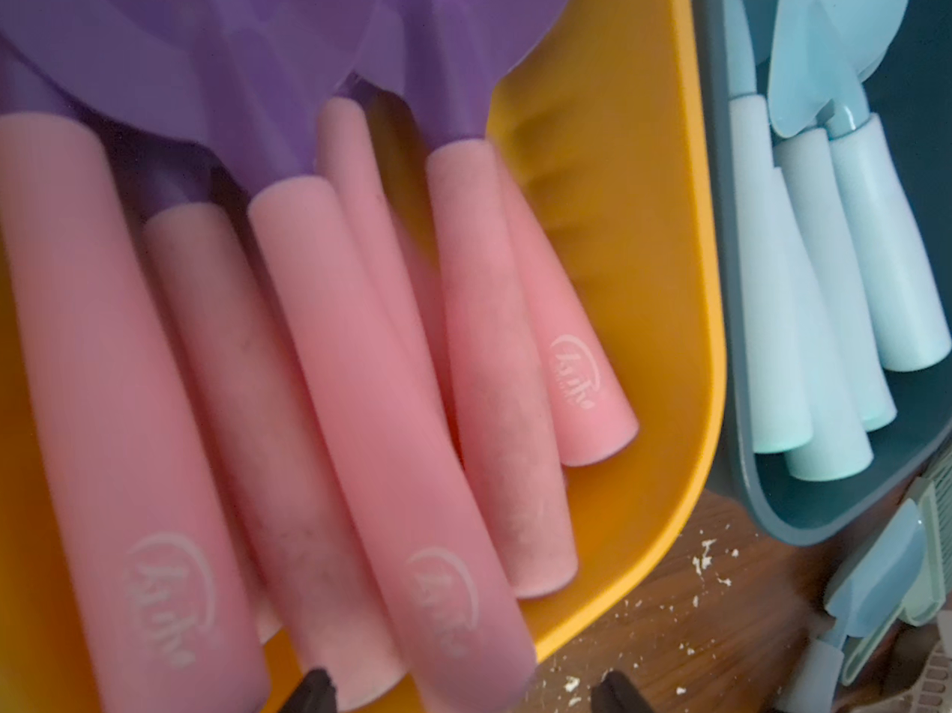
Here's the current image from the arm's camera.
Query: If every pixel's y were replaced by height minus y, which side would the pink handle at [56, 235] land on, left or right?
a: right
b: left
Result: b
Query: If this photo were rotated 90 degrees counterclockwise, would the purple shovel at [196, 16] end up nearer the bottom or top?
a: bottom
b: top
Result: a
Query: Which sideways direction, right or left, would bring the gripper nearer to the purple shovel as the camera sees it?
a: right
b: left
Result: b
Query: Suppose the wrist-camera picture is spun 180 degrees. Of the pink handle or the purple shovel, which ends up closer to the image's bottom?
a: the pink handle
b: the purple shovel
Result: b
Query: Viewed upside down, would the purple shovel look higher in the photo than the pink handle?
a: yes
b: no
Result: b
